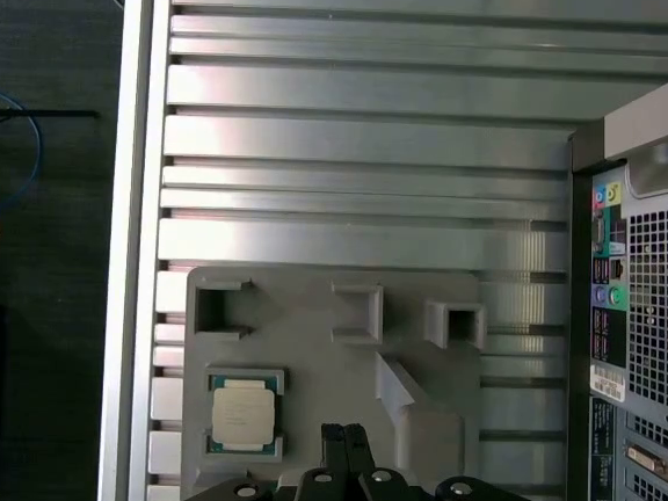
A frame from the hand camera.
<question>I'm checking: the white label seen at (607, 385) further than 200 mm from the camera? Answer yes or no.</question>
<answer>yes</answer>
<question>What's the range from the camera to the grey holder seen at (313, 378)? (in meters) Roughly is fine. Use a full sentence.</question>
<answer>From the viewpoint of this photo, the grey holder seen at (313, 378) is 0.34 m away.</answer>
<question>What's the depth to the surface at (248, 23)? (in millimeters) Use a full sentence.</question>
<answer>Measured from the camera, the surface at (248, 23) is 351 mm away.</answer>
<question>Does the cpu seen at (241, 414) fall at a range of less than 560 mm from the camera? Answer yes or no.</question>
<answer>yes</answer>
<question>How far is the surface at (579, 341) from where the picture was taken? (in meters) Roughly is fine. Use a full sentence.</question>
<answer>The camera is separated from the surface at (579, 341) by 0.33 m.</answer>
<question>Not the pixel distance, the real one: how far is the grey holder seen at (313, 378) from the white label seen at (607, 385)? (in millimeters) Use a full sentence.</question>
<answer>The white label seen at (607, 385) lies at a distance from the grey holder seen at (313, 378) of about 201 mm.</answer>
